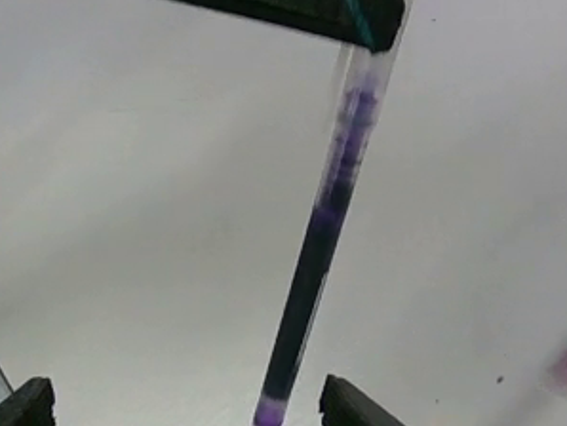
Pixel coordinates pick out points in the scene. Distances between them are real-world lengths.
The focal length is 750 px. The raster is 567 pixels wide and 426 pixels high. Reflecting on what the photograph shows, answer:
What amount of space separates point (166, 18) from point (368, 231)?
213 millimetres

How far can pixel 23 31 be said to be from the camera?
1.765ft

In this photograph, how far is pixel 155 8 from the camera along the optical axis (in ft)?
1.69

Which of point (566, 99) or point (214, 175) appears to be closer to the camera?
point (566, 99)

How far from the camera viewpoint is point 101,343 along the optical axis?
0.41 m

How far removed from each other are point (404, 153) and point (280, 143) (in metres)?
0.07

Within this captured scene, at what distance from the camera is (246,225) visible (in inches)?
16.75

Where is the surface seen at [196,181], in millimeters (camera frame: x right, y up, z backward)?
(-52, 18, -446)

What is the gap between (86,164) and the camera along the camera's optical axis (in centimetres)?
47.0

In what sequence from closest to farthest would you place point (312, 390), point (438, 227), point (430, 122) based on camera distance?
point (312, 390) → point (438, 227) → point (430, 122)

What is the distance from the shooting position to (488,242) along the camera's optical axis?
0.39m

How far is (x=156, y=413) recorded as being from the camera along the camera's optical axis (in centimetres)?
38.6

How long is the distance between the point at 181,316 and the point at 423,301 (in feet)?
0.42

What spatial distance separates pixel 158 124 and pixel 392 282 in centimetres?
18.1

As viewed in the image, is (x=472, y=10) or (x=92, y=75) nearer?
(x=472, y=10)

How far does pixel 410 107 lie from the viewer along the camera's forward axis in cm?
43.6

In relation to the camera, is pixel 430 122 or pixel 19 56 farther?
pixel 19 56

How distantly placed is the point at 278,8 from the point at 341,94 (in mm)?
265

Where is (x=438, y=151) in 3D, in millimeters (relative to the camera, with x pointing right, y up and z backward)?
(83, 32, -421)

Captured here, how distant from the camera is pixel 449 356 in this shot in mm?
368

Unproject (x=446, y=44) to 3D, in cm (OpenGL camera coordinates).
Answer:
(9.1, 9.5, -45.0)

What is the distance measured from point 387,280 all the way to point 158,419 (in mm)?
140

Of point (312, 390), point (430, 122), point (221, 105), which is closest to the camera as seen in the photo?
point (312, 390)
